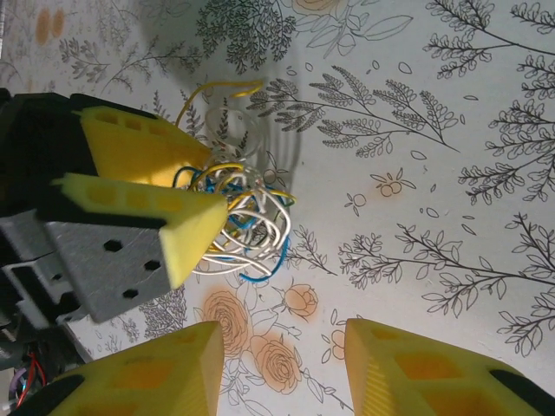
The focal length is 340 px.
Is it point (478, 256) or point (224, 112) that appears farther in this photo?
point (224, 112)

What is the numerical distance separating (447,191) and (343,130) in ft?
0.173

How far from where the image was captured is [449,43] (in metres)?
0.129

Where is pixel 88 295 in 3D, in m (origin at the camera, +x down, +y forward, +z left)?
(0.033, 0.125, 0.071)

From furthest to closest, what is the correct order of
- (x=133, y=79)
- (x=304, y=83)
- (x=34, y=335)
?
(x=34, y=335), (x=133, y=79), (x=304, y=83)

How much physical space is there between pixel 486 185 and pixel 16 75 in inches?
20.68

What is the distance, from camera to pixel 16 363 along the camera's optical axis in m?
0.347

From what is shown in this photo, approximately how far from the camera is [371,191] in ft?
0.483

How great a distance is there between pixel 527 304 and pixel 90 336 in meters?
0.321

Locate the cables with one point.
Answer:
(244, 222)

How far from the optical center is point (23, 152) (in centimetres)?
13.0

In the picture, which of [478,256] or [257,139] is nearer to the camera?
[478,256]

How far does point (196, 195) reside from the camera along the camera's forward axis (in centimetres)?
13.9

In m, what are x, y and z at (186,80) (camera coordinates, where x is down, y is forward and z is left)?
(-0.084, 0.222, 0.062)

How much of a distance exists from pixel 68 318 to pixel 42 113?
85 millimetres

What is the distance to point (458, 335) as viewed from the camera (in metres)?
0.126

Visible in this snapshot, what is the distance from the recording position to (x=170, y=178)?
0.570 feet

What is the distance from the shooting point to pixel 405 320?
0.138 meters
